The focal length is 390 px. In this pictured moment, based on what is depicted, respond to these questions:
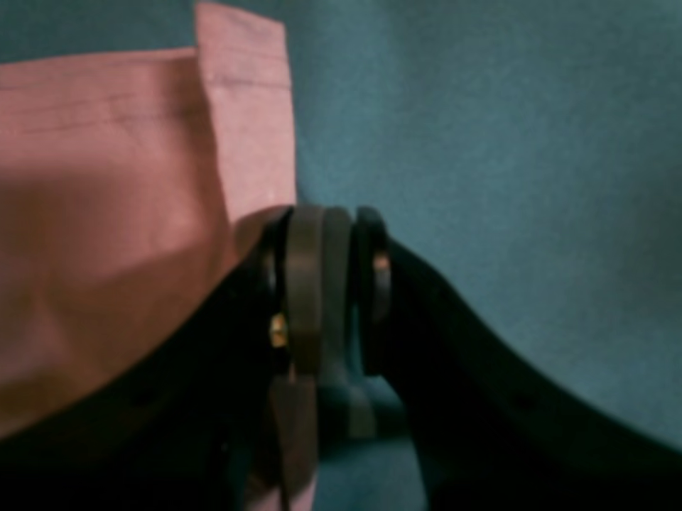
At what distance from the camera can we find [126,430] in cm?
5.0

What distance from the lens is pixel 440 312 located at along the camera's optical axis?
0.241 feet

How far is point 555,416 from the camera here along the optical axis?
0.053 m

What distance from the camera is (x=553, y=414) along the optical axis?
0.053 m

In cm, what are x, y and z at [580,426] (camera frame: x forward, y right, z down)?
(5.1, 3.2, 2.3)

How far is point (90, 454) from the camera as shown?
0.046m

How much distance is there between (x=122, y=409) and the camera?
0.053 metres

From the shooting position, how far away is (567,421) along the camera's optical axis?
2.06 inches

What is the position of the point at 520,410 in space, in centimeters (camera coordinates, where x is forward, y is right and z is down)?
(5.4, 2.5, 2.2)

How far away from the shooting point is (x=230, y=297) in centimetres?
8.1

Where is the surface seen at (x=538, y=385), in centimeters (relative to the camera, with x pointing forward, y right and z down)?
(5.8, 2.9, 1.9)

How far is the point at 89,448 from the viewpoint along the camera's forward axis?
0.154ft
